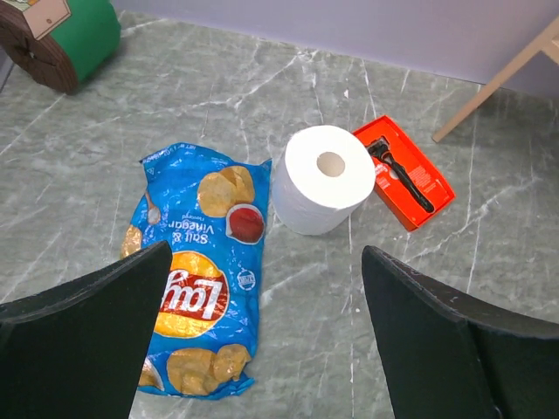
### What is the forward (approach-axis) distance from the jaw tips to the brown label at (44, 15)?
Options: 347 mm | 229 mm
347 mm

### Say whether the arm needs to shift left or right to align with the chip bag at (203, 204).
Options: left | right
left

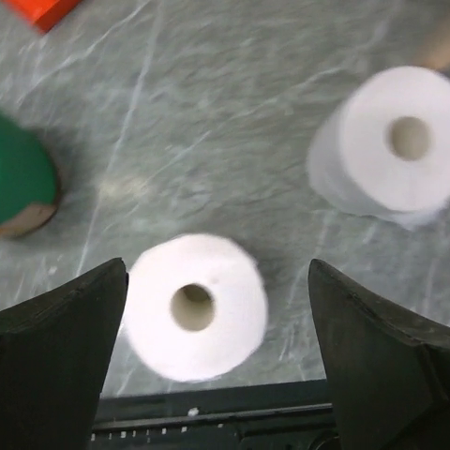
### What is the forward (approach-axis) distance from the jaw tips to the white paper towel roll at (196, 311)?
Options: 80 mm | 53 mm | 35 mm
53 mm

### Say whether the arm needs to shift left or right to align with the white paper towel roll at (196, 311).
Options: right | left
left

